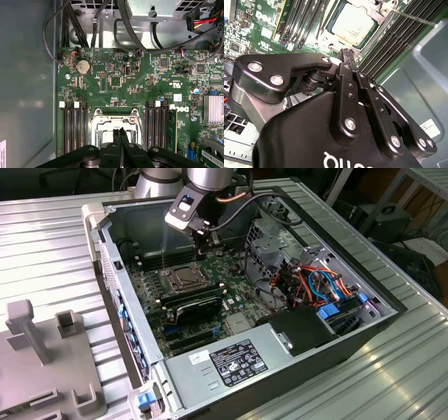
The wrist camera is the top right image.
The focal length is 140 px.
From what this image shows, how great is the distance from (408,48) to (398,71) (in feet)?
0.115

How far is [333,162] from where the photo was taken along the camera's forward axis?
0.056m

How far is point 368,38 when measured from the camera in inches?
7.31

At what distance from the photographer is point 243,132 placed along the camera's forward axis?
215 millimetres

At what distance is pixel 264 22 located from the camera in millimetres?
181

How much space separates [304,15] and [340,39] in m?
0.054

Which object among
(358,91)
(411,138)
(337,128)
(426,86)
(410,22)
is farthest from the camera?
(410,22)

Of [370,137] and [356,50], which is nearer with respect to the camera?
[370,137]

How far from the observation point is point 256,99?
7.1 cm

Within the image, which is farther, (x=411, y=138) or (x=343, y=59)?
(x=343, y=59)

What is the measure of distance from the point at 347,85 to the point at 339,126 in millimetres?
41

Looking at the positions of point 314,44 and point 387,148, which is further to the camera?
point 314,44

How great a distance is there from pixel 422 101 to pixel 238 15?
0.246 meters

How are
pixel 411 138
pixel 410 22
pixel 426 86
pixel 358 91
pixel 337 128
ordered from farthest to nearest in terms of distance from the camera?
pixel 410 22 → pixel 426 86 → pixel 358 91 → pixel 411 138 → pixel 337 128

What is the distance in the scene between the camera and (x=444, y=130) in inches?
4.64

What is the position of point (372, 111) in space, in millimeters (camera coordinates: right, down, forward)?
(24, 18, 89)

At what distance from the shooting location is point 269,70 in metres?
0.076

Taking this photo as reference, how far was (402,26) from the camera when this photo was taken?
0.177 meters

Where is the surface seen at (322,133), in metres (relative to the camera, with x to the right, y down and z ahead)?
(-0.006, 0.023, 0.065)

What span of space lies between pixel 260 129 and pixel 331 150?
0.037 m

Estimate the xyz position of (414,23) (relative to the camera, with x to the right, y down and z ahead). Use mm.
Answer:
(100, -76, 174)

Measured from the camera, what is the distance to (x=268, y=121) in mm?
60
